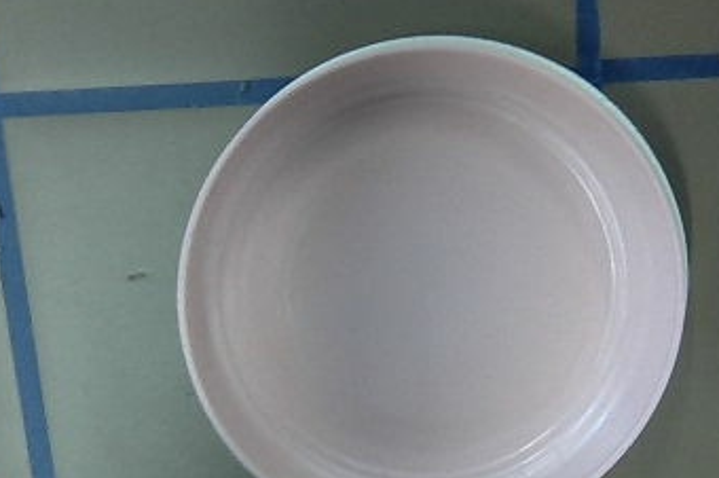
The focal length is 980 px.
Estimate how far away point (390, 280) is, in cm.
39.9
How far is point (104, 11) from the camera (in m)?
0.38
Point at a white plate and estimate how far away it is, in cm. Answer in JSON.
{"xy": [432, 292], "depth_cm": 40.1}
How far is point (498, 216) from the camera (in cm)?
39.3
